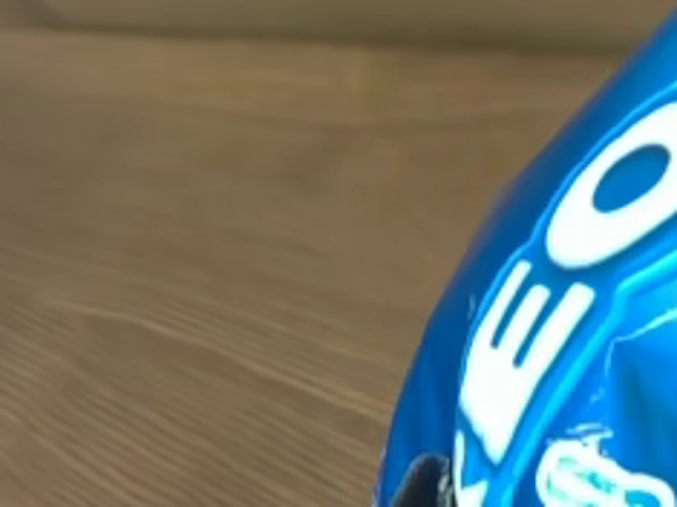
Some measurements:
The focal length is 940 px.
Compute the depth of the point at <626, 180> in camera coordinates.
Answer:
I'd say 7.3 centimeters.
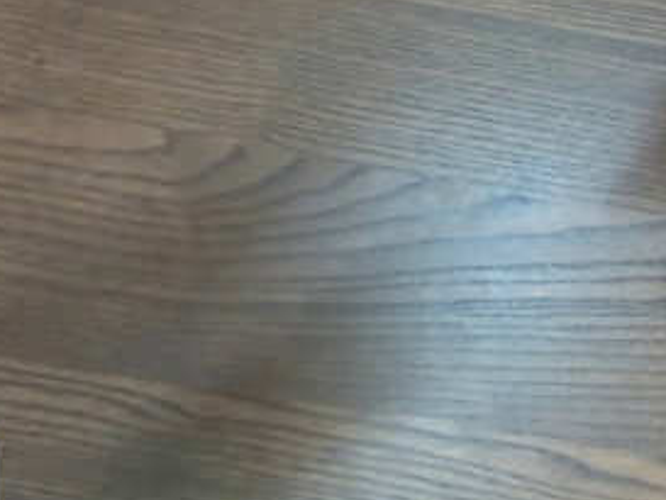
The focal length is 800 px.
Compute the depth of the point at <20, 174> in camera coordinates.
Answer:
I'd say 40.6 centimeters.
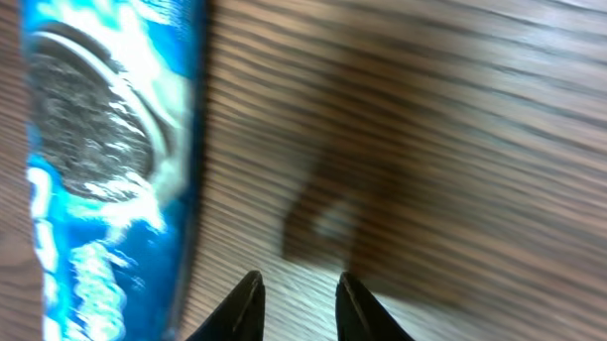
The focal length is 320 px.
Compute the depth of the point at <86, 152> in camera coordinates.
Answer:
I'd say 8.7 centimeters.
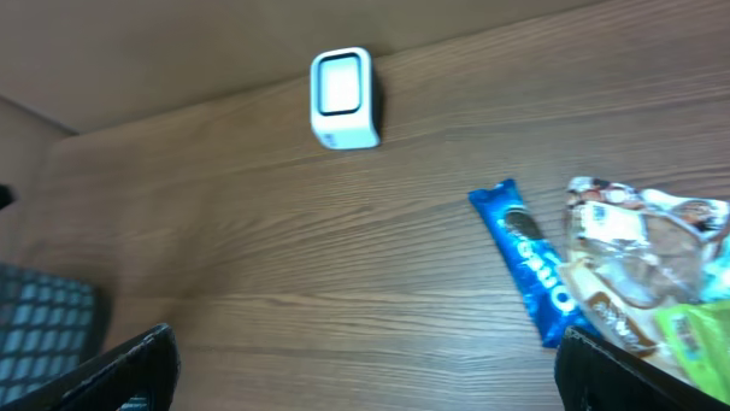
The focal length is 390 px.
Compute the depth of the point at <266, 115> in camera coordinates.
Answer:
I'd say 68.9 centimeters.
